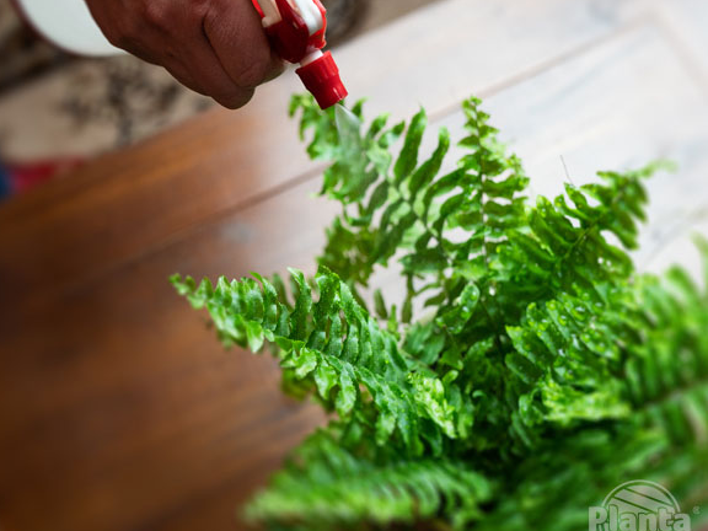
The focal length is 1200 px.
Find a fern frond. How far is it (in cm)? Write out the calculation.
Pixel: (333, 353)
Opposite edges: (176, 277), (454, 429)
Span in pixels = sqrt((454 - 176)^2 + (429 - 277)^2) = 317 px
Physical span ≈ 15.7 cm
Depth = focal length * physical span / span in pixels = 1200 * 15.7 / 317 = 59.4 cm
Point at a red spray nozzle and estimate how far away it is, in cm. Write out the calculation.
Pixel: (323, 80)
Opposite edges: (312, 59), (334, 103)
Span in pixels = sqrt((334 - 312)^2 + (103 - 59)^2) = 49 px
Physical span ≈ 2.3 cm
Depth = focal length * physical span / span in pixels = 1200 * 2.3 / 49 = 56.3 cm
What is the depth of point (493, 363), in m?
0.657
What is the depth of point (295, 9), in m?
0.541
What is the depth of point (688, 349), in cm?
63.4
